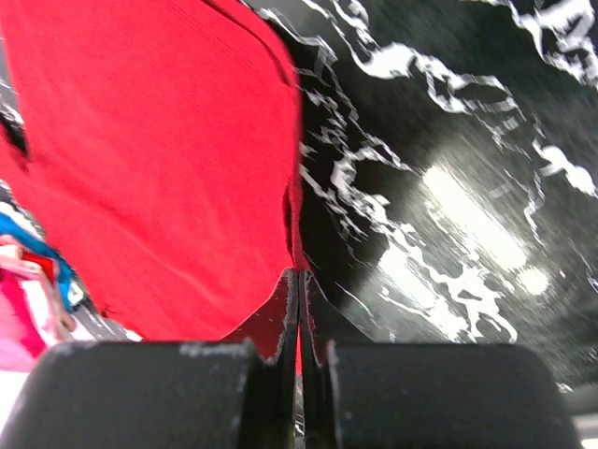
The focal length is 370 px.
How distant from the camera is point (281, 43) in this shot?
0.231m

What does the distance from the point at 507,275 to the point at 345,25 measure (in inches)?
7.01

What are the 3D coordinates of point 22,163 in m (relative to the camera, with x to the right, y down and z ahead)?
(-0.408, -0.095, 0.527)

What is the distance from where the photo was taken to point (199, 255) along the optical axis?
407mm

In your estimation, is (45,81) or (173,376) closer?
(173,376)

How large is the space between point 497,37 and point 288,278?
15.0cm

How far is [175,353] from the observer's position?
0.034 m

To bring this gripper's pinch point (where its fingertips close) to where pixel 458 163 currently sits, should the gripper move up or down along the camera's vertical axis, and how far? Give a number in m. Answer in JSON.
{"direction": "up", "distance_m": 0.057}

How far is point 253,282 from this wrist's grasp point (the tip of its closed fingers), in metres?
0.237

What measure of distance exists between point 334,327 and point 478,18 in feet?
0.546

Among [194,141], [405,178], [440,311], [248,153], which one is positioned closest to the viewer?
[405,178]

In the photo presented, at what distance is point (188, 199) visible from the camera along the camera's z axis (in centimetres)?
36.8

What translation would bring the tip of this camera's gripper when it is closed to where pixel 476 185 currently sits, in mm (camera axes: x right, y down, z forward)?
(102, -44, 60)

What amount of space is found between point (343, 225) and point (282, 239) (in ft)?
0.222

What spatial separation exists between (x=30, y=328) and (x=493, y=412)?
2.686ft

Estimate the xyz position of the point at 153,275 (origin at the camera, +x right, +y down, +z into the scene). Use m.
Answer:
(-0.204, 0.064, 0.498)

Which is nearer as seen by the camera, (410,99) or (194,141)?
(410,99)

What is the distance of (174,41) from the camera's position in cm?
27.8

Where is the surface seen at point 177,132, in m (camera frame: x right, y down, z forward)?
(-0.112, -0.086, 0.327)

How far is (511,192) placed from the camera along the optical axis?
7.90 inches

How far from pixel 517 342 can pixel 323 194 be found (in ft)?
0.550

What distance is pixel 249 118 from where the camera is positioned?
27.5 centimetres

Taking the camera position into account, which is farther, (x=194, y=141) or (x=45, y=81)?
(x=45, y=81)

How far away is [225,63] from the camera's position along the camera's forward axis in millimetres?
261

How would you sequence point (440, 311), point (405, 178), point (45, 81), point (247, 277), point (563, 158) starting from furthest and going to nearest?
point (45, 81) → point (247, 277) → point (440, 311) → point (405, 178) → point (563, 158)

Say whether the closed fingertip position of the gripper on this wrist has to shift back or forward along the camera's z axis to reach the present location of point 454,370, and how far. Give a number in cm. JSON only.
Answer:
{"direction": "back", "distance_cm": 11.7}

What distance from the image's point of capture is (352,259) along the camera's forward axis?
290 mm
